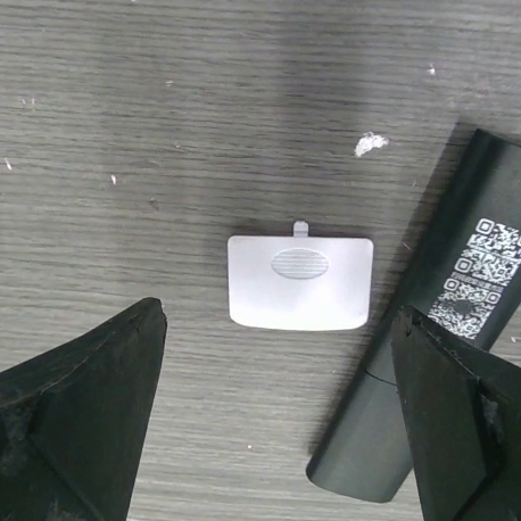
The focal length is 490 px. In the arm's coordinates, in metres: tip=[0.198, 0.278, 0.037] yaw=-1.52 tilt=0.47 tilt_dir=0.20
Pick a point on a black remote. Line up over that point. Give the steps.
Black remote: pixel (466, 295)
Where the gripper would land: (282, 283)
Offset right in the picture ~ 0.059 m
Offset up in the picture ~ 0.003 m
Picture right, in the arm's axes = (cos(yaw), sin(yaw)) = (cos(-1.52), sin(-1.52)) = (0.051, -0.999)
Picture up, in the arm's axes = (-sin(yaw), cos(yaw)) = (0.999, 0.051)
Move = offset right * picture right + offset up * picture up = 0.059 * (0.051, -0.999) + 0.003 * (0.999, 0.051) = (0.006, -0.059) m
Target = tip + move = (0.198, 0.278) + (0.006, -0.059) = (0.204, 0.219) m
Distance to move = sqrt(0.006**2 + (-0.059)**2) = 0.059 m
Lined up already (within 0.02 m)? 0.059 >= 0.02, so no
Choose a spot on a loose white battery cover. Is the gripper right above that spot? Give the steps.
Loose white battery cover: pixel (300, 282)
Where the gripper would land: (282, 283)
Offset right in the picture ~ 0.006 m
Offset up in the picture ~ 0.000 m
Picture right, in the arm's axes = (cos(yaw), sin(yaw)) = (cos(-1.52), sin(-1.52)) = (0.051, -0.999)
Picture up, in the arm's axes = (-sin(yaw), cos(yaw)) = (0.999, 0.051)
Move = offset right * picture right + offset up * picture up = 0.006 * (0.051, -0.999) + 0.000 * (0.999, 0.051) = (0.000, -0.006) m
Target = tip + move = (0.198, 0.278) + (0.000, -0.006) = (0.198, 0.272) m
Distance to move = sqrt(0.000**2 + (-0.006)**2) = 0.006 m
Lined up (within 0.02 m)? 0.006 < 0.02, so yes
